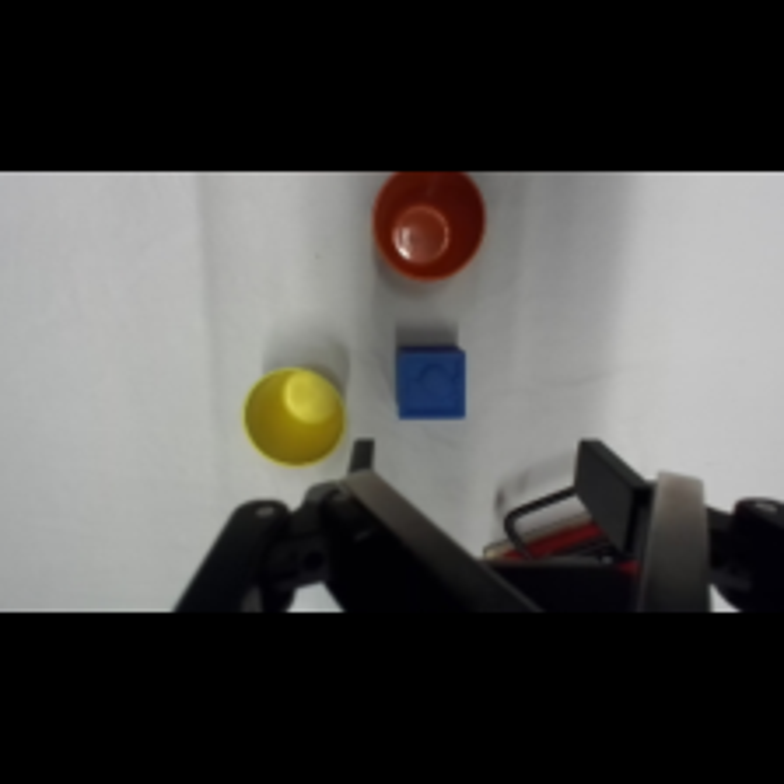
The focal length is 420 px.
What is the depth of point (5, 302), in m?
0.383
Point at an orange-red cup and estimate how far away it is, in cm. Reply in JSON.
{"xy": [428, 225], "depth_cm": 37.1}
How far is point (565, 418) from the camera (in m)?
0.418
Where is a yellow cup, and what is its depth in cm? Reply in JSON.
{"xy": [295, 418], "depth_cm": 40.6}
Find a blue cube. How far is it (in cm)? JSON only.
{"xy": [432, 383], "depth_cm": 36.0}
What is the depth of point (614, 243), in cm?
38.4
